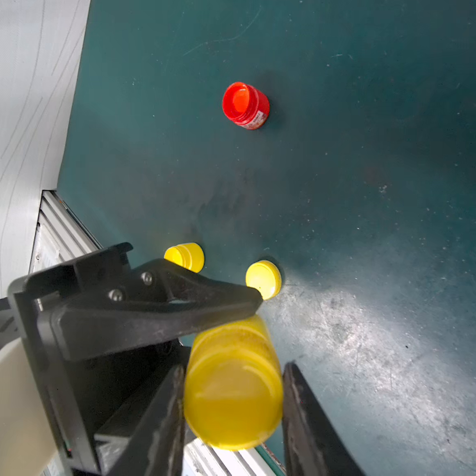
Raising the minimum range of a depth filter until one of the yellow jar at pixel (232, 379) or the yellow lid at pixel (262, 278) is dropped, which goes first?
the yellow jar
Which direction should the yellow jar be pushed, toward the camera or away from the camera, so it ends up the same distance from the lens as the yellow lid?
away from the camera
